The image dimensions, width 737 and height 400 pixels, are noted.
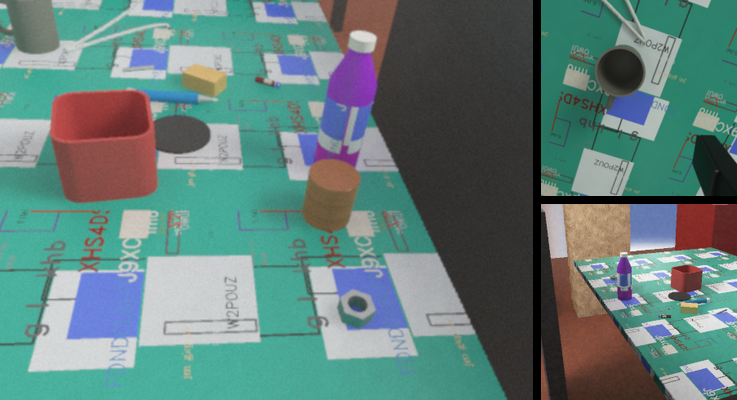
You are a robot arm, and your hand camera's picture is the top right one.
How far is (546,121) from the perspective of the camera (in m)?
0.41

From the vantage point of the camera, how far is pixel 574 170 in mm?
439

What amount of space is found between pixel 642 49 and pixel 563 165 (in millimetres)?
293

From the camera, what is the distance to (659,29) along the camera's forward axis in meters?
0.36

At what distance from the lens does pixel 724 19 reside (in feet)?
1.18

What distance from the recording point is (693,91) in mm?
396

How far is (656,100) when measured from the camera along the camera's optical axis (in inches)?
15.70

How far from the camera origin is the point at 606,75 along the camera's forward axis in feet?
1.18

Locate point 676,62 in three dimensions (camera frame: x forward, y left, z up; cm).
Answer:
(37.9, -6.9, 6.5)

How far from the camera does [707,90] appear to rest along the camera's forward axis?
39.6 centimetres

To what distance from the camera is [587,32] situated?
36.0 centimetres

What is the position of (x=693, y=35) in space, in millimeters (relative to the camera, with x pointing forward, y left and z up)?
(367, -96, 110)

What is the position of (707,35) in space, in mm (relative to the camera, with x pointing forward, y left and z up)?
(367, -120, 111)

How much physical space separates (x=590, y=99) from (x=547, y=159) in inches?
6.49
